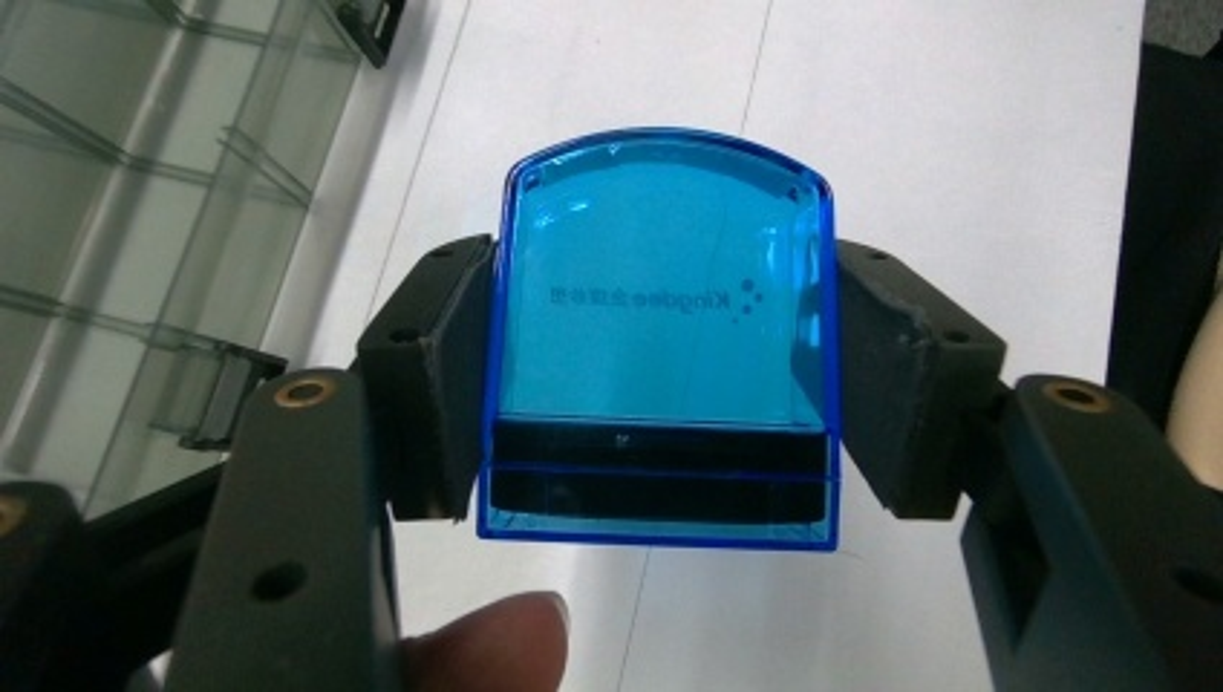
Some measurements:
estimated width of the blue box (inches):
2.0
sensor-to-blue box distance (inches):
3.5
